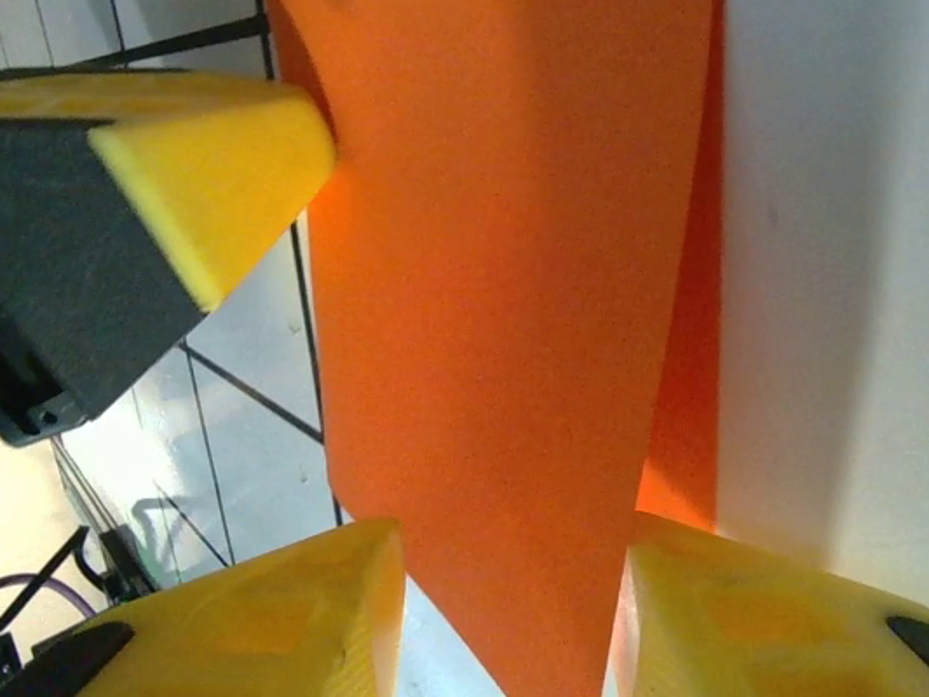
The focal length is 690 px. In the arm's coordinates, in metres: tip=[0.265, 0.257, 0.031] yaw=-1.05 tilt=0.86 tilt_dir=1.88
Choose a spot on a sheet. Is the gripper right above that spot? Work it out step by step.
Sheet: at (504, 220)
Where the gripper would land: (583, 501)
Offset right in the image ≈ -0.016 m
Offset up in the image ≈ 0.041 m
Image right, in the arm's axes = (cos(yaw), sin(yaw)) = (cos(-1.05), sin(-1.05)) = (0.498, -0.867)
Image up, in the arm's axes = (-sin(yaw), cos(yaw)) = (0.867, 0.498)
Move = offset right * image right + offset up * image up = -0.016 * (0.498, -0.867) + 0.041 * (0.867, 0.498) = (0.028, 0.034) m
Goal = tip + move = (0.265, 0.257) + (0.028, 0.034) = (0.293, 0.291) m
Distance to move = sqrt(0.028^2 + 0.034^2) = 0.044 m
Lined up (within 0.02 m)? 0.044 >= 0.02, so no
